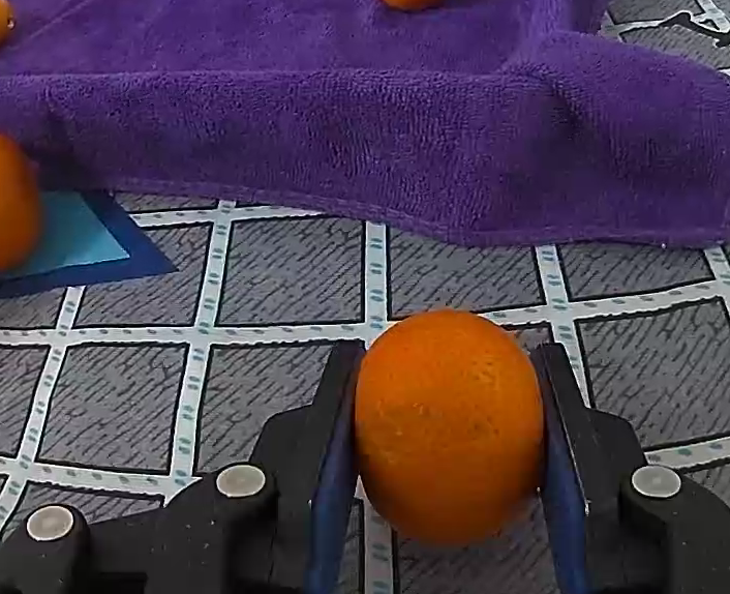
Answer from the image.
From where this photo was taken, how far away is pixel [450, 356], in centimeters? 9.7 cm
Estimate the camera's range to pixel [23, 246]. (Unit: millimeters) 162 mm
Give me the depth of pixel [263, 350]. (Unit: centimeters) 14.8 cm
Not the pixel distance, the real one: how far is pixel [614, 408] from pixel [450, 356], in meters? 0.051 m
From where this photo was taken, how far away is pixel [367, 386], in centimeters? 9.9 cm
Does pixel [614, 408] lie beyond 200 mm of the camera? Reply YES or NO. NO
